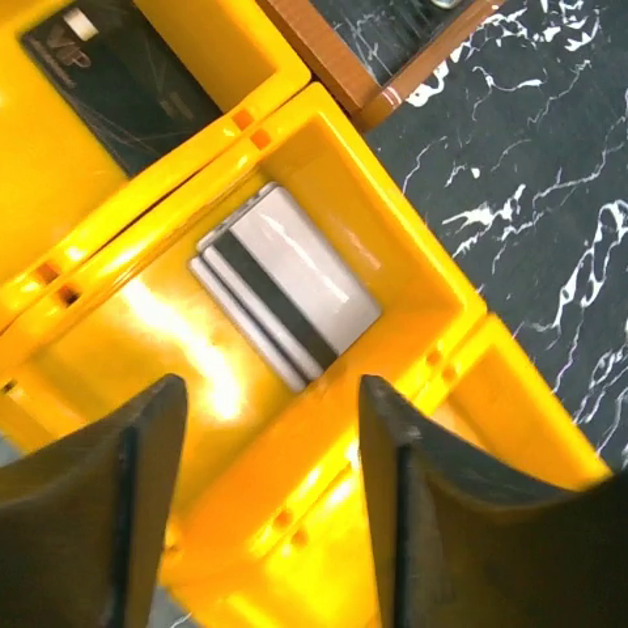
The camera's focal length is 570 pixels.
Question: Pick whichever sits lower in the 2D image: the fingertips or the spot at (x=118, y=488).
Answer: The spot at (x=118, y=488)

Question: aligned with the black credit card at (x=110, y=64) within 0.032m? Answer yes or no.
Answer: No

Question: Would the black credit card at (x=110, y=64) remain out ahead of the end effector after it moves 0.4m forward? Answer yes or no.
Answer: No

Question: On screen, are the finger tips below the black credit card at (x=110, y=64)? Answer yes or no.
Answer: Yes

